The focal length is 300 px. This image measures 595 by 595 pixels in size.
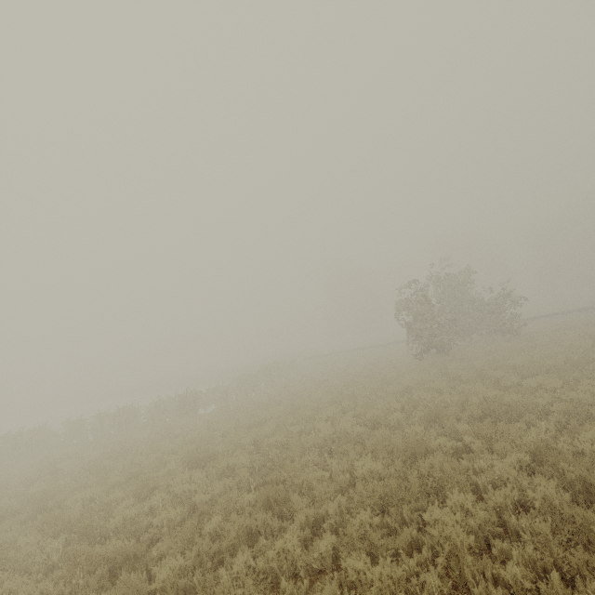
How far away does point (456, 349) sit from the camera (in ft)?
74.3

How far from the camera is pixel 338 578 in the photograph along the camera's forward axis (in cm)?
456

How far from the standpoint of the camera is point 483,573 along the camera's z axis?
3.99 meters

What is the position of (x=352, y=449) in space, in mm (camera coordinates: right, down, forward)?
(1547, 4251, 8320)

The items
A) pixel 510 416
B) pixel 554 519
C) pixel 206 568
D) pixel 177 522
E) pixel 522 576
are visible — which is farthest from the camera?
pixel 510 416

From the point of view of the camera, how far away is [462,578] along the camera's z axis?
412cm

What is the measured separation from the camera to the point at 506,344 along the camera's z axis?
19766 mm

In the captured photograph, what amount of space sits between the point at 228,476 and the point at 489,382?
11123mm

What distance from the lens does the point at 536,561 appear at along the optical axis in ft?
12.8

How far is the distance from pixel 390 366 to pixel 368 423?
11.3 m

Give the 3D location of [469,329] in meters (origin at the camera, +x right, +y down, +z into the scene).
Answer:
(13.16, 2.45, 22.70)

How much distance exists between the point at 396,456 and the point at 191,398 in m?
16.0

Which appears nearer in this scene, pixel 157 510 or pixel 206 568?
pixel 206 568

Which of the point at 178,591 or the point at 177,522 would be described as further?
the point at 177,522

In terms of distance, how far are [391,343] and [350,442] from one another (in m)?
27.5

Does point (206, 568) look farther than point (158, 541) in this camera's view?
No

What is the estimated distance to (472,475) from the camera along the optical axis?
6.09 metres

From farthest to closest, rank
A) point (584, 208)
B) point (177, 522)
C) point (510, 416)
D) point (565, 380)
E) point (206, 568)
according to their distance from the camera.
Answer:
point (584, 208) > point (565, 380) > point (510, 416) > point (177, 522) > point (206, 568)

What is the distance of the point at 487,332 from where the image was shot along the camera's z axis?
25.0 meters

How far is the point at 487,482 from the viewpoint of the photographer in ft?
19.0

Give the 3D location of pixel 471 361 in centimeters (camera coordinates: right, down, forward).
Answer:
(1023, 374, 1745)
